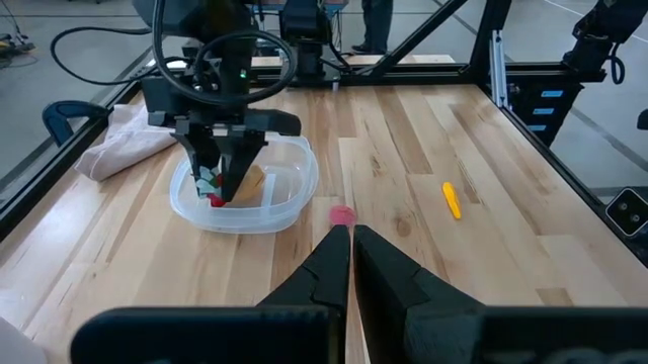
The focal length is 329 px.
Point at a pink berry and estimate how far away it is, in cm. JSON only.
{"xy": [343, 214], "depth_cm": 41.2}
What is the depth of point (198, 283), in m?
0.34
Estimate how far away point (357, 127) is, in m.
0.58
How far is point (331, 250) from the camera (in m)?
0.08
